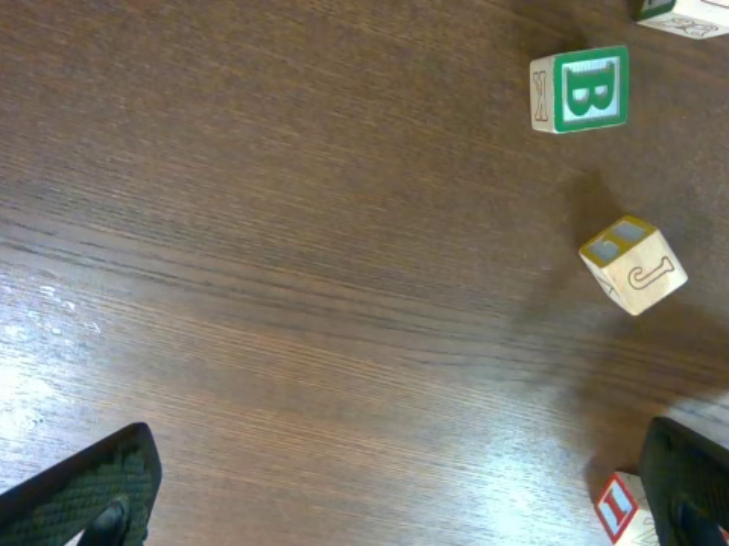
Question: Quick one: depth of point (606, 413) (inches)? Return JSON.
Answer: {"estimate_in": 10.6}

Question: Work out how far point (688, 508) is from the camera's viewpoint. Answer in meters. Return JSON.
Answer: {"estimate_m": 0.076}

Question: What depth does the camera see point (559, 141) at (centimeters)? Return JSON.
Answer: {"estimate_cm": 22.3}

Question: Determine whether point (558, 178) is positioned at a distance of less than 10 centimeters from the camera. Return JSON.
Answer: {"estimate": false}

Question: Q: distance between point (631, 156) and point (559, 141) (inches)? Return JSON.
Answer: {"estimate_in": 1.4}

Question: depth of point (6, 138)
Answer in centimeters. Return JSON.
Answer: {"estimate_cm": 23.2}

